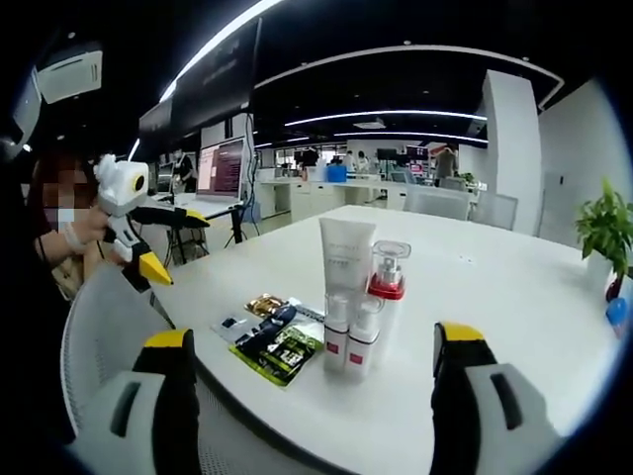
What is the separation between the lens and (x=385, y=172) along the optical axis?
15.395 ft

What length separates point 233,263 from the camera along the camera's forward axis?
1.772 feet

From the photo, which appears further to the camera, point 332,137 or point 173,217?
point 332,137

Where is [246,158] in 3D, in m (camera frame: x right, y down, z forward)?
(-0.245, -0.282, 0.683)

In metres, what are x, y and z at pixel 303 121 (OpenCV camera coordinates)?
(-0.308, -2.966, 4.738)

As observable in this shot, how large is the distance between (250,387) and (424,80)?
4037mm

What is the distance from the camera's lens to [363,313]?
0.589 feet

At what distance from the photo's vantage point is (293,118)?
477.7 centimetres

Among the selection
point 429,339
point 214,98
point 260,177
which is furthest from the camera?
point 260,177

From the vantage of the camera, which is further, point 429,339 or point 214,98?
point 214,98

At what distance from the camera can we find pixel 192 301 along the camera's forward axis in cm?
36.8

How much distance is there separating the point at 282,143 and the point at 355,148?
1.966m

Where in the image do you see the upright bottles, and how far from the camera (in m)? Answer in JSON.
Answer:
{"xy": [358, 296], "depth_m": 0.197}

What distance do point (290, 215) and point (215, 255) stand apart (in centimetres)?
348.5

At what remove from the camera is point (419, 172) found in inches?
167.52

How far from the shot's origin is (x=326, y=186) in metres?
2.858

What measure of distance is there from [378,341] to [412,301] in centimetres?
19.4

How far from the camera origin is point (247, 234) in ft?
10.384
